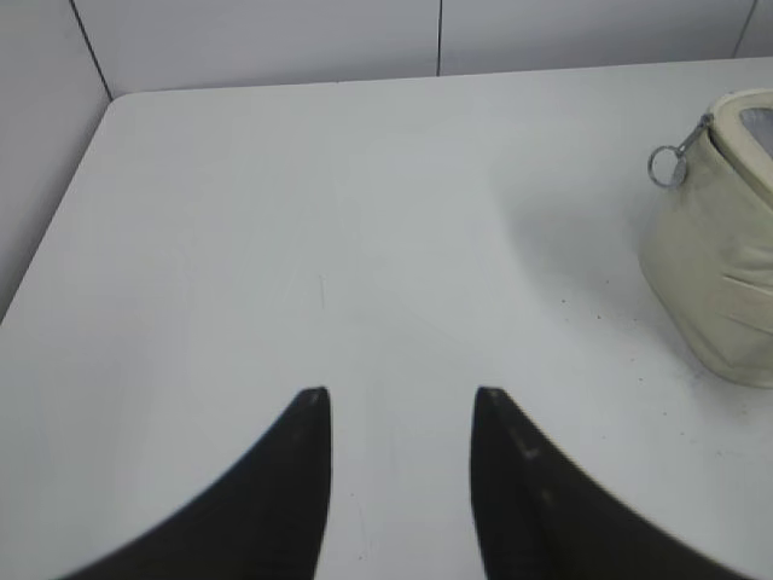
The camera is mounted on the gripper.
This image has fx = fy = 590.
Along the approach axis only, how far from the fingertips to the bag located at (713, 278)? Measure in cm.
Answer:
26.8 centimeters
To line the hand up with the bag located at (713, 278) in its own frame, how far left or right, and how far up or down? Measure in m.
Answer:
Right by 0.210 meters, down by 0.070 meters
